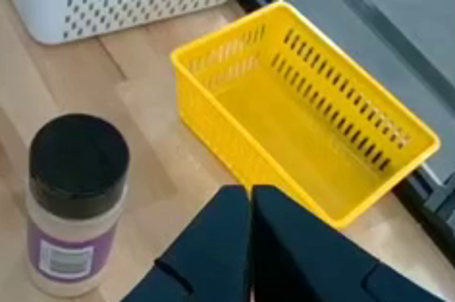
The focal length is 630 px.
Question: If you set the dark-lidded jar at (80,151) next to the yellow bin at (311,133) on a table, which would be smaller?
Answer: the dark-lidded jar

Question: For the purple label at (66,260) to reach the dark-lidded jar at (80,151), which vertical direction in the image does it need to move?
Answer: up

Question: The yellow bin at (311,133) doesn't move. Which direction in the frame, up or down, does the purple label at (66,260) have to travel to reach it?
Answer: up

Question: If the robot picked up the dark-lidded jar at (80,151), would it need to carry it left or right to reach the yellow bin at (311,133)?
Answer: right

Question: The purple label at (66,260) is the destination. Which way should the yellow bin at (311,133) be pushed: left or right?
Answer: left

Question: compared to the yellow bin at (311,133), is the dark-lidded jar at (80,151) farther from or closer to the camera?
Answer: closer

